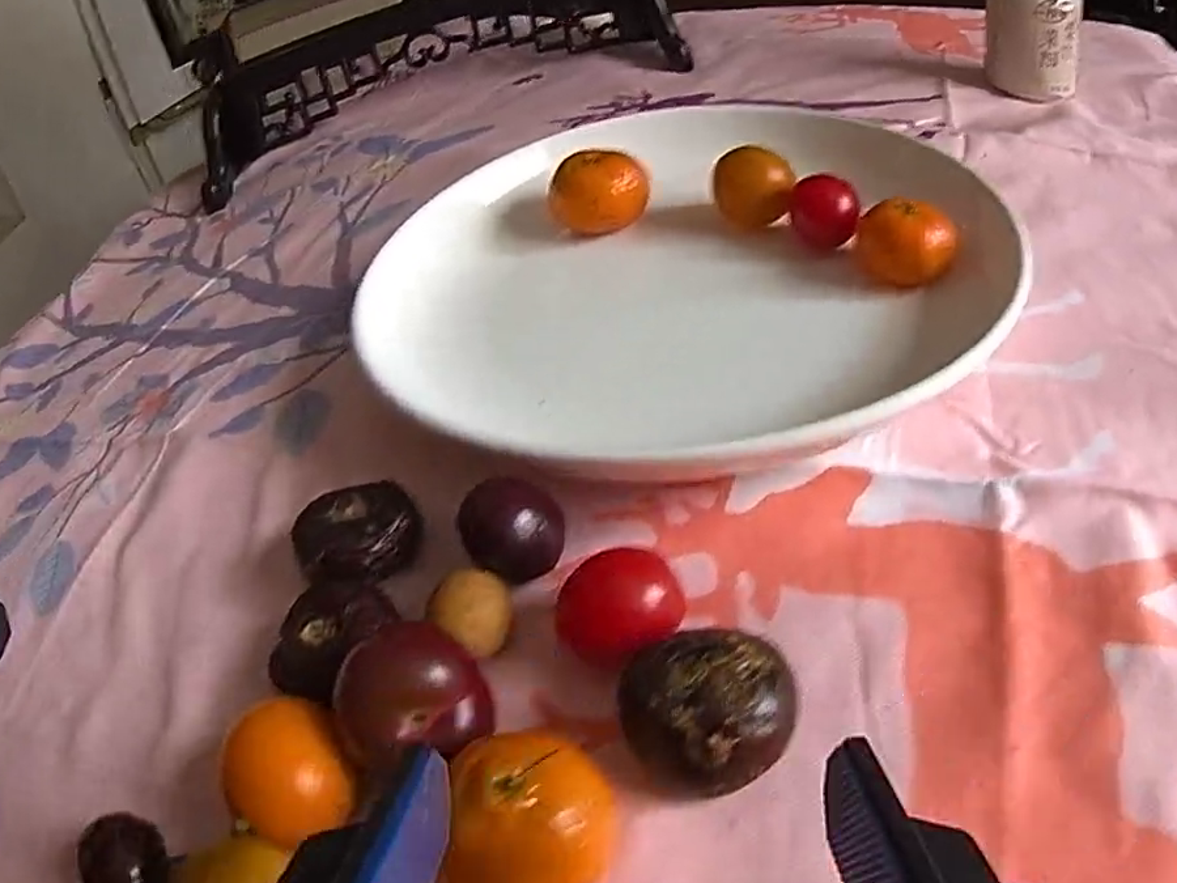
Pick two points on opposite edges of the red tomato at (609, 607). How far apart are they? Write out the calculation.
Actual size ~ 3.3 cm
Edges: (559, 642), (670, 567)
Size in the image = sqrt((670 - 559)**2 + (642 - 567)**2) = 134 px
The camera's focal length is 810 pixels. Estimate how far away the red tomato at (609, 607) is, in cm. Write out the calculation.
Depth = focal length * actual size / size in the image = 810 * 3.3 / 134 = 19.9 cm
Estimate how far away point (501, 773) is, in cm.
15.5
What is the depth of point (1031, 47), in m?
0.390
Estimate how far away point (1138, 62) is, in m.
0.453
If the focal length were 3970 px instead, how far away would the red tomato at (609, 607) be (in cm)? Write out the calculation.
Depth = focal length * actual size / size in the image = 3970 * 3.3 / 134 = 97.8 cm
